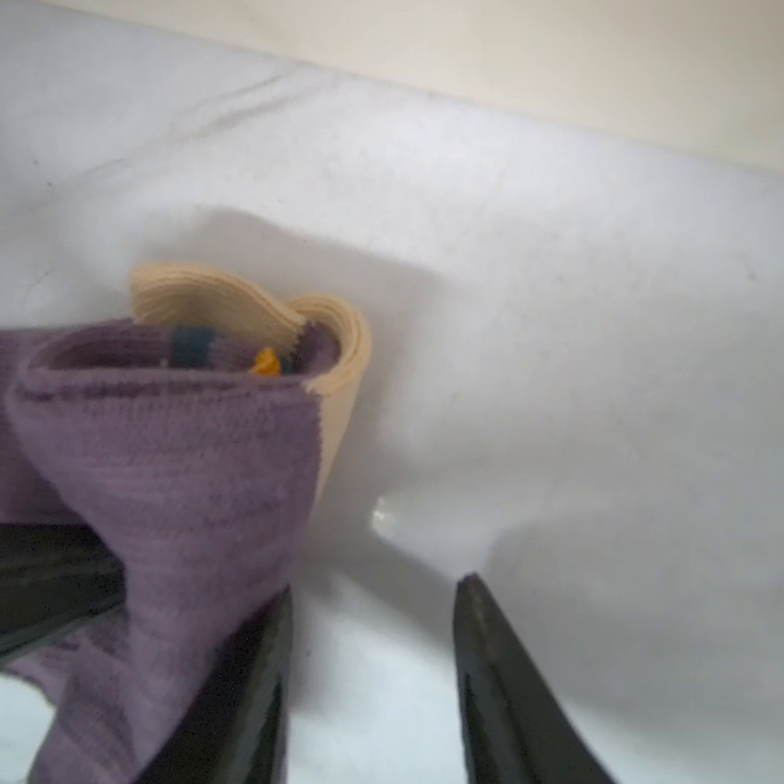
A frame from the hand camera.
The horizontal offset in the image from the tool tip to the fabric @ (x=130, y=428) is 3.4 cm left.
